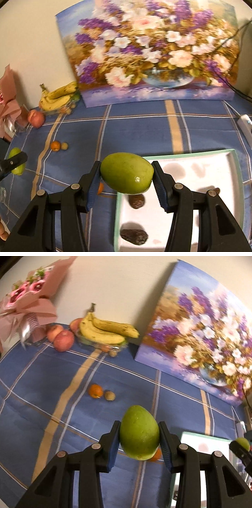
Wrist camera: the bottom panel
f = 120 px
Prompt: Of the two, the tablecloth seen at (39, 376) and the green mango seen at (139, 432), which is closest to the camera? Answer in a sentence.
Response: I'd say the green mango.

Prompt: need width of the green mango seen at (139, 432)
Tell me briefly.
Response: Looks like 3.3 cm.

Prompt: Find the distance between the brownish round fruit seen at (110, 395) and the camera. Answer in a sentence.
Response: It's about 29.0 cm away.

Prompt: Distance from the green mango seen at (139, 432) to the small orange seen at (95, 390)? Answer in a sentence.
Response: They're about 21.4 cm apart.

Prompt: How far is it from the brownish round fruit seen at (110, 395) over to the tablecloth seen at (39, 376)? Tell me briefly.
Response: Straight line: 23.0 cm.

